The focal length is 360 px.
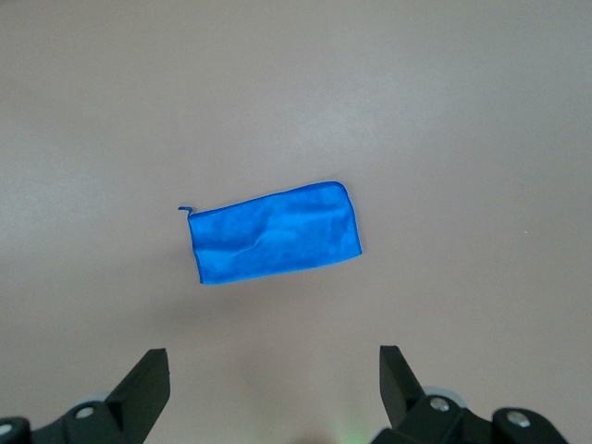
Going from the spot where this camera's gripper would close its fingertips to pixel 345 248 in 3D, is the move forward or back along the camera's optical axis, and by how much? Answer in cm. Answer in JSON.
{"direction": "forward", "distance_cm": 48.4}

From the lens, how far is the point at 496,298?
2.167 feet

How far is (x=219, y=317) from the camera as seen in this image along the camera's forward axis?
26.35 inches

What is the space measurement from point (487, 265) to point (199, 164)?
0.55m

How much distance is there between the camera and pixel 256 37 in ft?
1.97

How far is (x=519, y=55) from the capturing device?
602mm

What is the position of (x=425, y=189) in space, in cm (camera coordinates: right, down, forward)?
(22.6, -6.1, 63.4)

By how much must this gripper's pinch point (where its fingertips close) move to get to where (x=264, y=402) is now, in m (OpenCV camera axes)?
(-0.056, 0.290, 0.529)

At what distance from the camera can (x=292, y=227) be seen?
2.110 feet

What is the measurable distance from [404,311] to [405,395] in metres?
0.58

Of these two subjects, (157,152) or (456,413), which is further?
(157,152)

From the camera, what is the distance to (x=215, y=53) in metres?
0.60

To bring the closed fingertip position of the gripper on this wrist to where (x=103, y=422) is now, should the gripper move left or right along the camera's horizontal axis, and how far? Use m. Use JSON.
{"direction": "left", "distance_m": 0.044}

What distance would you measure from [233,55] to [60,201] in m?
0.40

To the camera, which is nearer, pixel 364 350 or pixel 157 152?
pixel 157 152

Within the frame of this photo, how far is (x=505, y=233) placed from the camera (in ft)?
2.11

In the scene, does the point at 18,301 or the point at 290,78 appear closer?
the point at 290,78

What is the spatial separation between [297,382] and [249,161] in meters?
0.43

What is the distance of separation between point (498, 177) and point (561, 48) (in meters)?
0.23

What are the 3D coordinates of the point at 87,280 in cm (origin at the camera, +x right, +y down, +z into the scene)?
(-38.9, 10.6, 65.4)

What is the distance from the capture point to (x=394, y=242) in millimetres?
648

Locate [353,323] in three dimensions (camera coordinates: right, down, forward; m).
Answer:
(0.104, 0.187, 0.670)

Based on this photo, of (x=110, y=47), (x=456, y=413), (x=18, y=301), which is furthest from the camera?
(x=18, y=301)

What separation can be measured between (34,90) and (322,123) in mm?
499

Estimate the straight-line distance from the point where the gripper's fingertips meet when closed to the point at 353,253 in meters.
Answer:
0.50

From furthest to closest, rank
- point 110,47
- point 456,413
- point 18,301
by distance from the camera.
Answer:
point 18,301 > point 110,47 > point 456,413

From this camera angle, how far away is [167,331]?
670 mm
